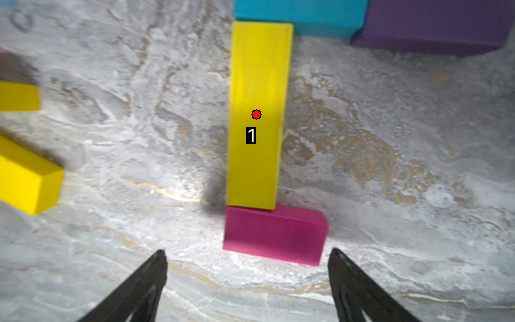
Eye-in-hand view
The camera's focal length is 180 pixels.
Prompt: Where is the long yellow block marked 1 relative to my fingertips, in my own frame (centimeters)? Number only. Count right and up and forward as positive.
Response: [0.2, 6.4, 3.3]

